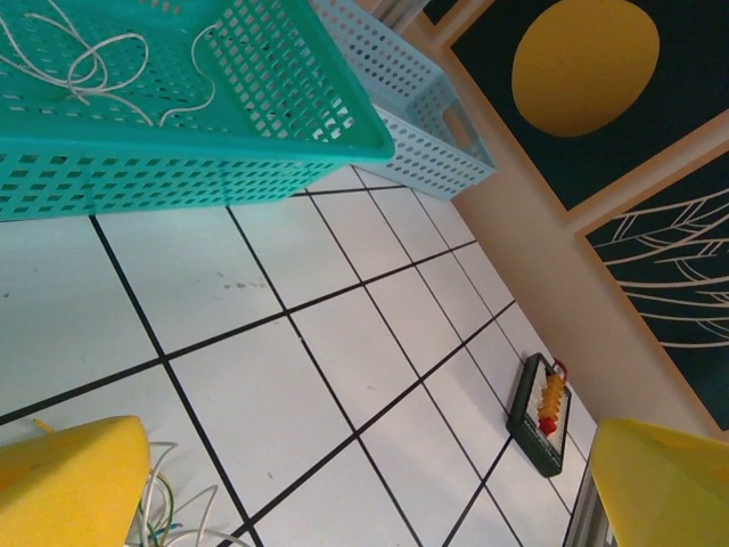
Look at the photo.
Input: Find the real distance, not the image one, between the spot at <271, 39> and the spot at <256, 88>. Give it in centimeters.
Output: 4.2
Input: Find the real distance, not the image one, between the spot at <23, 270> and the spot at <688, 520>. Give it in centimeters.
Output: 27.4
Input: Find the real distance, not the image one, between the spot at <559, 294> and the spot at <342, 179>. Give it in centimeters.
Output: 38.4
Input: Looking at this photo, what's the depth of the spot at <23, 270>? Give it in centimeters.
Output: 22.5
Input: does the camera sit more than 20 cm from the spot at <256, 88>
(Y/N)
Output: Y
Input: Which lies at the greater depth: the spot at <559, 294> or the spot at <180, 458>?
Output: spot at <559, 294>
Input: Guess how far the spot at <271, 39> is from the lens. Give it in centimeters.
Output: 38.7
